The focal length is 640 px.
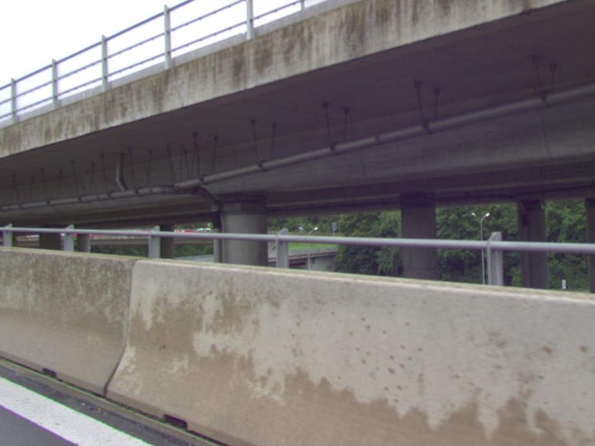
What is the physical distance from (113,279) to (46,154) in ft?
230

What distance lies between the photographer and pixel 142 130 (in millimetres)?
13568

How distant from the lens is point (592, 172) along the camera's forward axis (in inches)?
635

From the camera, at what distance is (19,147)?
15.5m

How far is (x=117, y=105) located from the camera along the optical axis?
39.7 ft

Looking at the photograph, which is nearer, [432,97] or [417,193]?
[432,97]

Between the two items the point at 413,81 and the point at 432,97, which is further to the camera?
the point at 432,97

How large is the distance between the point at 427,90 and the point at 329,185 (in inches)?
177

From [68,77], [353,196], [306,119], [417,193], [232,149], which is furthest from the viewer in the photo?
[353,196]

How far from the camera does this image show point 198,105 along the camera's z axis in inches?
403

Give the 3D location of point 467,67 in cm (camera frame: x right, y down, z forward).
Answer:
(234, -208, 852)

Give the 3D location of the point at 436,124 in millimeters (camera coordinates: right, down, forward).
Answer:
(2058, -1424, 9240)

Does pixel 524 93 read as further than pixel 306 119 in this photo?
No

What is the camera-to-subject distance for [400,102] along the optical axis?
34.9 feet

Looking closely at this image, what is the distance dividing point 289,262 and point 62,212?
1875 cm

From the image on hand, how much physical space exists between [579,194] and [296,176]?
15285 millimetres

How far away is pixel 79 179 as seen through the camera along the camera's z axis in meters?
21.3

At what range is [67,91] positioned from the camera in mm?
13996

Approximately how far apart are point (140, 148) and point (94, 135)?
2.82 m

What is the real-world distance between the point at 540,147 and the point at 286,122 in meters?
4.98

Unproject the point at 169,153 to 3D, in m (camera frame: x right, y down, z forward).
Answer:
(-3.00, -1.65, 16.02)

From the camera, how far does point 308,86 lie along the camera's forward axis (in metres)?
9.73

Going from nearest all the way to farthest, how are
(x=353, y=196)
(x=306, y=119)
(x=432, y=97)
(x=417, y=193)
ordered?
(x=432, y=97) → (x=306, y=119) → (x=417, y=193) → (x=353, y=196)
